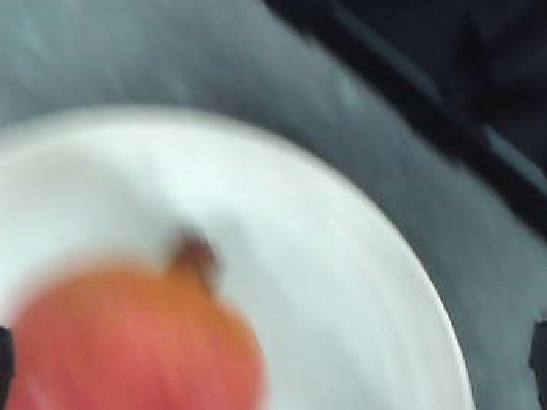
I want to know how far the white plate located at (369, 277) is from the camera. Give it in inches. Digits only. 9.7
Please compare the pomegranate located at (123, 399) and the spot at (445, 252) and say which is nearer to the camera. pomegranate located at (123, 399)
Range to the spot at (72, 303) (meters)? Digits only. 0.165
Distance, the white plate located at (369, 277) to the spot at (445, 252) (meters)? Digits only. 0.032
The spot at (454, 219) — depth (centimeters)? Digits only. 25.8
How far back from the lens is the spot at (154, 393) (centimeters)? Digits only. 15.6
